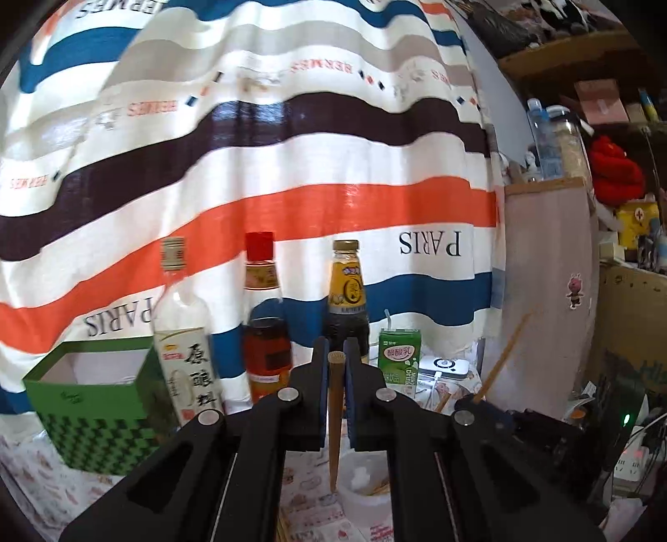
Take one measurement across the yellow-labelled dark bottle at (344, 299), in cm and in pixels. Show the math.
Physical span ≈ 4.7 cm
Edge pixels: (327, 299), (366, 299)
Span in pixels = 366 - 327 = 39 px
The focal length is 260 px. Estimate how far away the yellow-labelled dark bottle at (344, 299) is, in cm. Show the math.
Depth = focal length × physical span / span in pixels = 260 × 4.7 / 39 = 31.3 cm
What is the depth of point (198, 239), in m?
0.261
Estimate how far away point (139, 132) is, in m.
0.198
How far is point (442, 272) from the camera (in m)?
0.323
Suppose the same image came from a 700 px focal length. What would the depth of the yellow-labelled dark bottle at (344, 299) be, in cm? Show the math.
Depth = focal length × physical span / span in pixels = 700 × 4.7 / 39 = 84.4 cm
